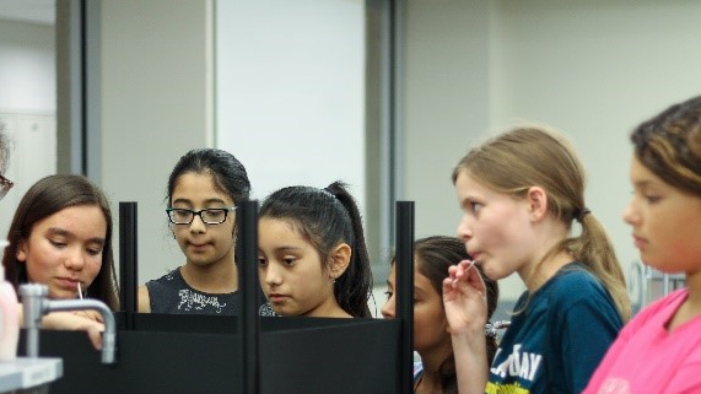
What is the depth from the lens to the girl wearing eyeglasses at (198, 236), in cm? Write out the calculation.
Edge pixels: (203, 148), (188, 314)
Physical size across the line of sight: about 34.1 cm
Apparent size = sqrt((203 - 188)^2 + (314 - 148)^2) = 167 px
Focal length: about 2000 px
Depth = focal length * physical size / apparent size = 2000 * 34.1 / 167 = 408.4 cm
